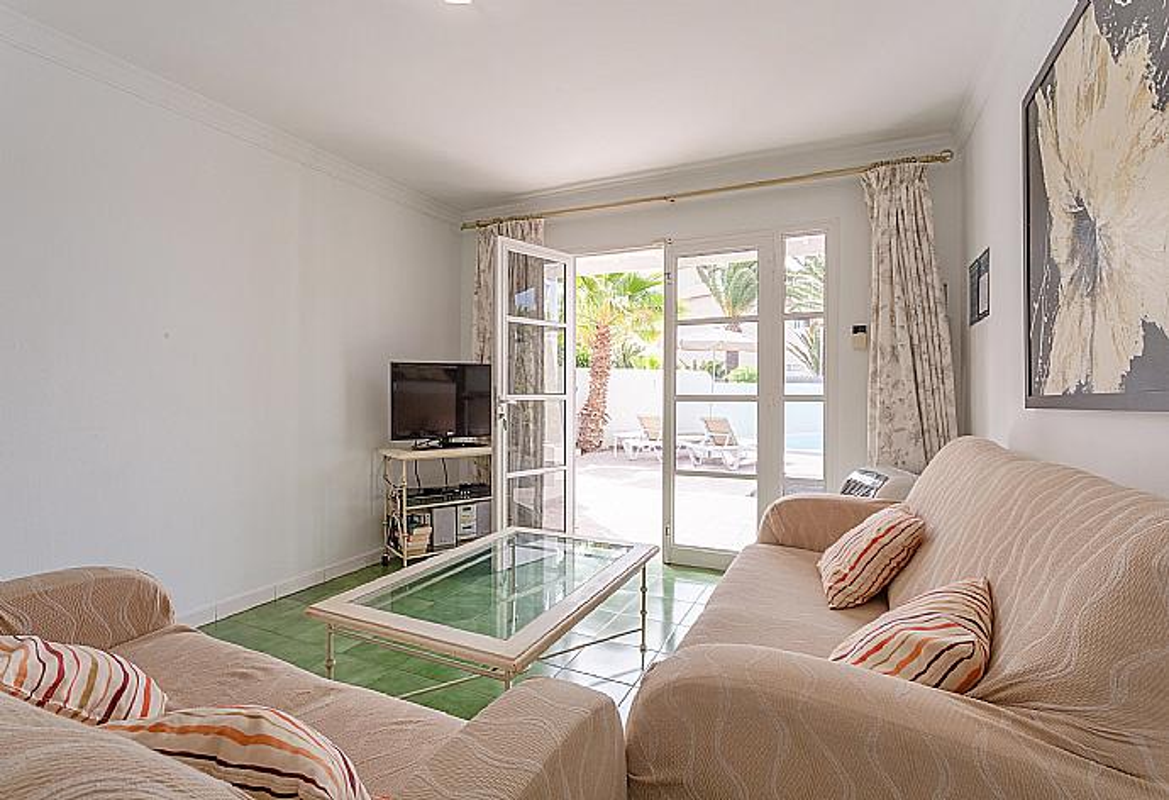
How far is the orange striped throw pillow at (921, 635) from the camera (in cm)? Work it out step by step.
Endpoints: (828, 657), (991, 656)
True span ≈ 30.3 cm
Apparent span = √((991 - 828)² + (657 - 656)²) = 163 px
Focal length ≈ 590 px
Distance from the camera = focal length · true span / apparent span = 590 · 30.3 / 163 = 109.7 cm
